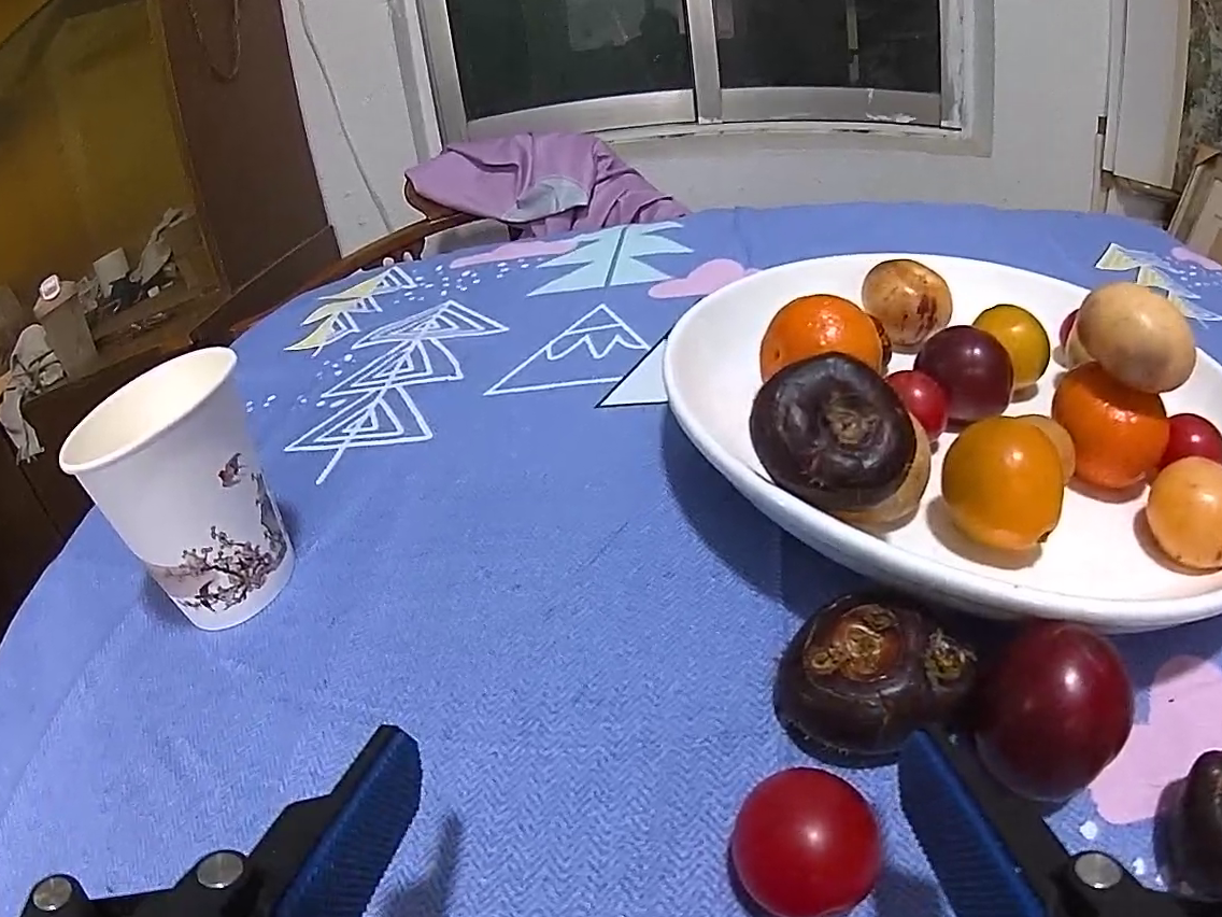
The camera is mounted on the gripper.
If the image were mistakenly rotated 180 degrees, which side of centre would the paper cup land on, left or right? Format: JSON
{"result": "right"}
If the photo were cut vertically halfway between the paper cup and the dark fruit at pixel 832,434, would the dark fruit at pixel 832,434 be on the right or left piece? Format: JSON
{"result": "right"}
